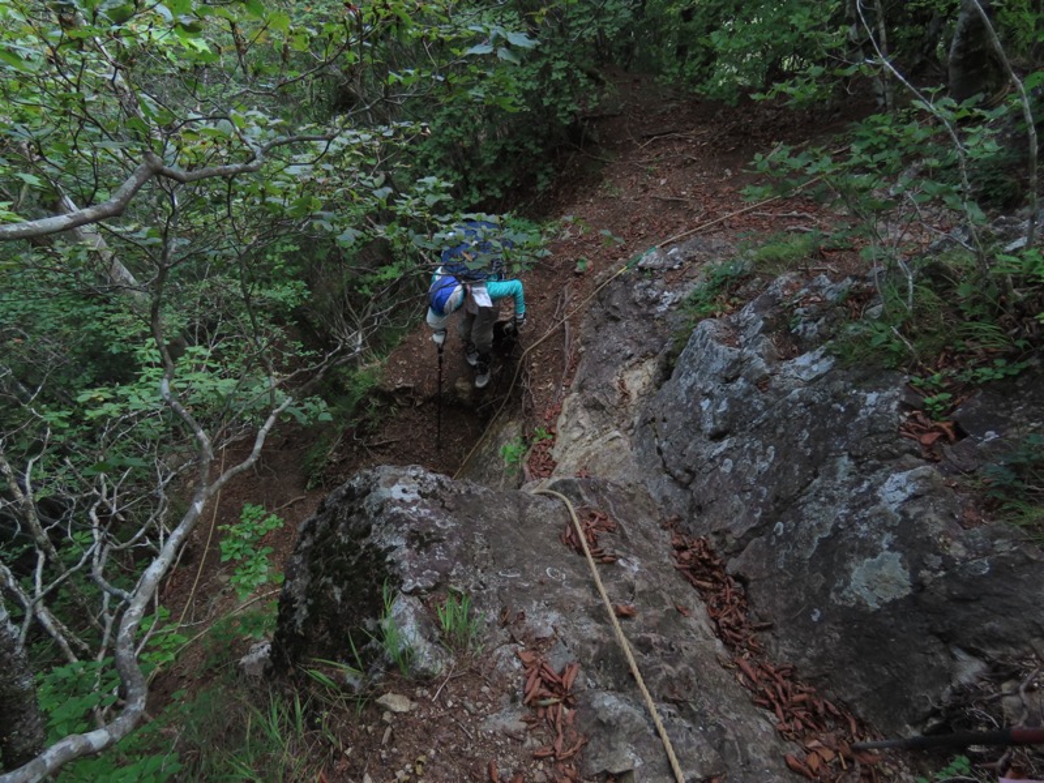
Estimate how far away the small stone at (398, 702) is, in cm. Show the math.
Opposite edges: (378, 697), (413, 709)
Actual size ≈ 13.9 cm
Size in the image = √((413 - 378)² + (709 - 697)²) = 37 px
Focal length ≈ 510 px
Depth = focal length × actual size / size in the image = 510 × 13.9 / 37 = 191.6 cm
